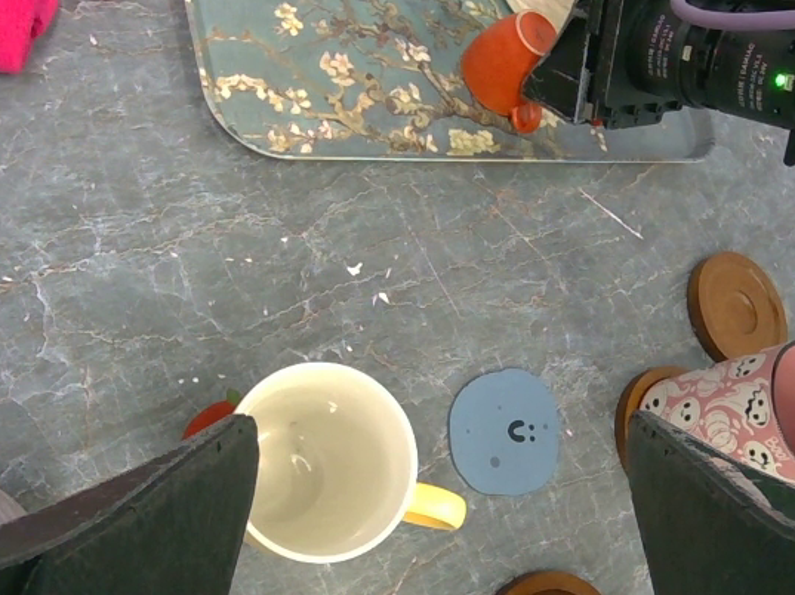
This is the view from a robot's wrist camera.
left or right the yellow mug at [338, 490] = left
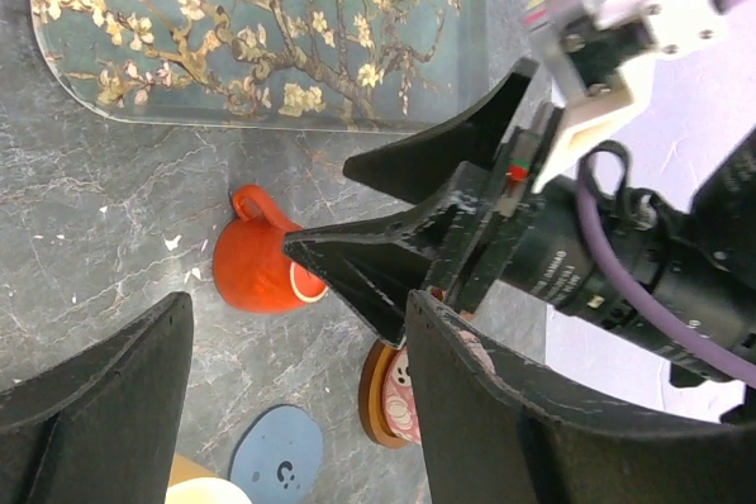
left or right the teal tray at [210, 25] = left
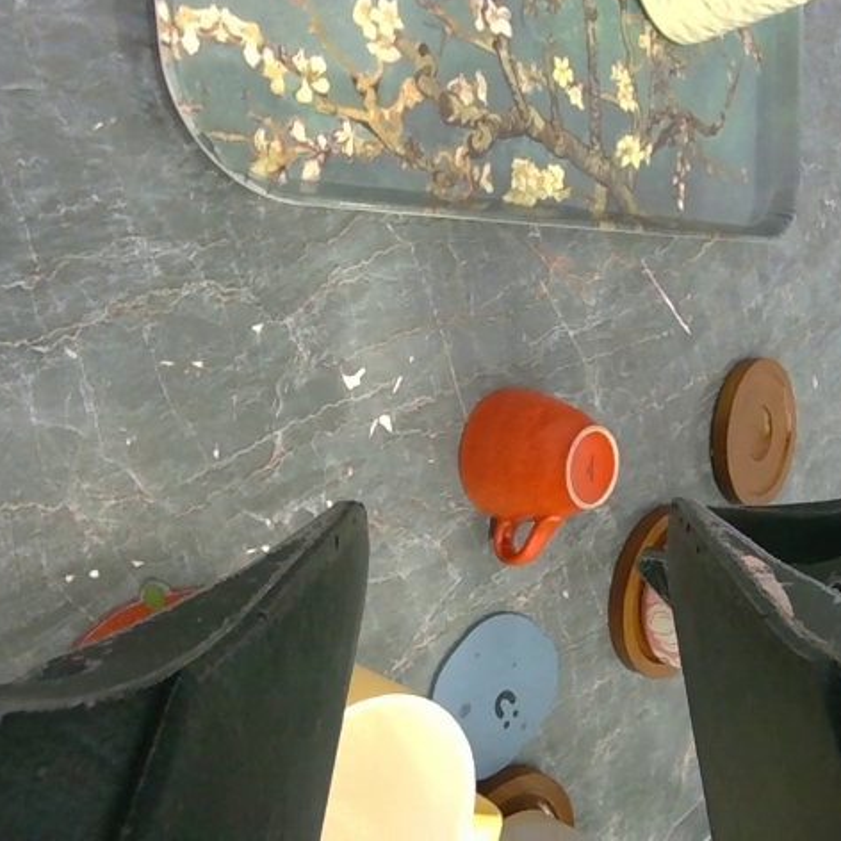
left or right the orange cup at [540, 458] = right
